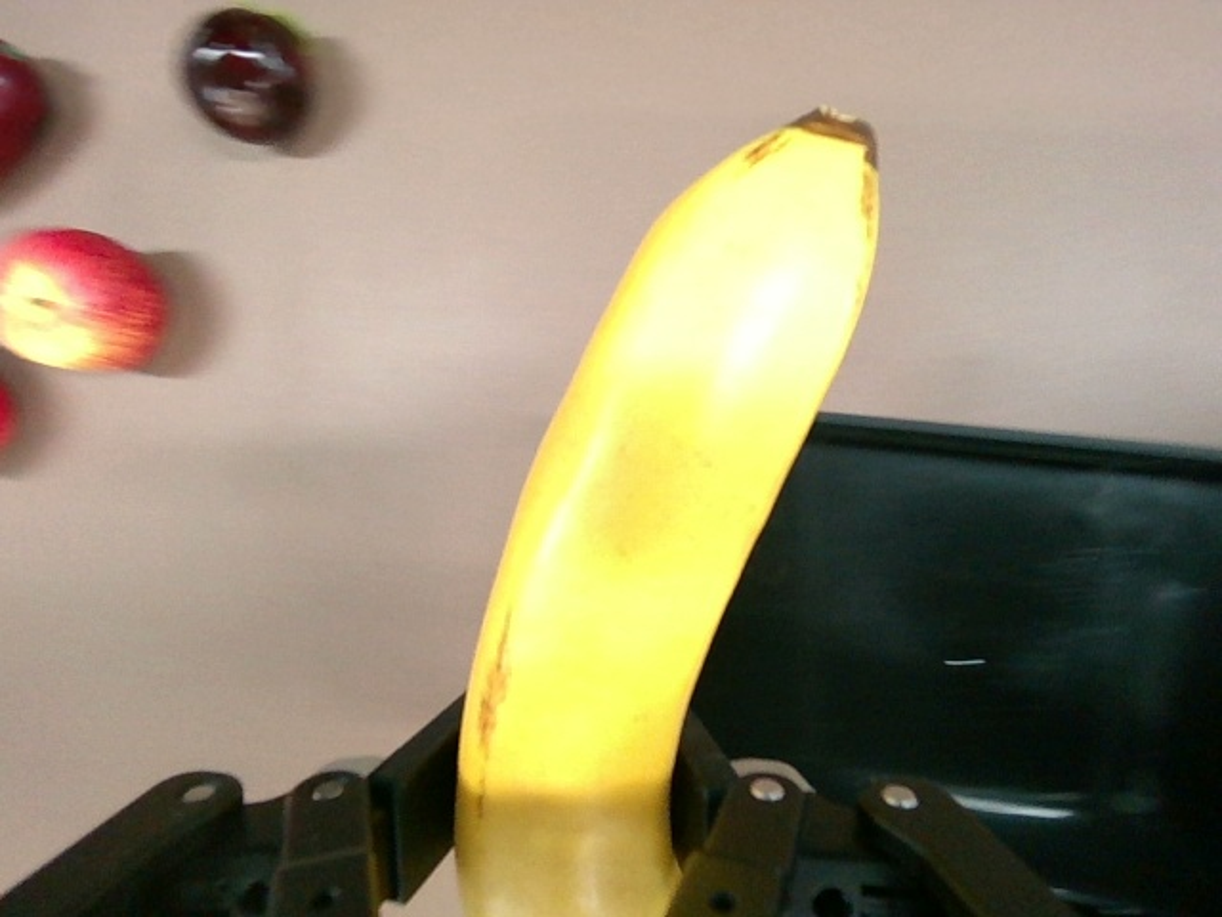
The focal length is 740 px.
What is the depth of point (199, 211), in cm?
41.1
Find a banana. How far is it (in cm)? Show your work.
Pixel: (718, 342)
Endpoints: (529, 474), (753, 546)
Apparent size = √((753 - 529)² + (546 - 474)²) = 235 px
Actual size ≈ 3.7 cm
Depth = focal length · actual size / apparent size = 740 · 3.7 / 235 = 11.7 cm
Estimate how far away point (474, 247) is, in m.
0.388
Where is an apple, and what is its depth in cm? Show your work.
Pixel: (83, 300)
Endpoints: (84, 232), (84, 369)
Apparent size = 369 - 232 = 137 px
Actual size ≈ 6.8 cm
Depth = focal length · actual size / apparent size = 740 · 6.8 / 137 = 36.7 cm
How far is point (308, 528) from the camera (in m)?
0.420
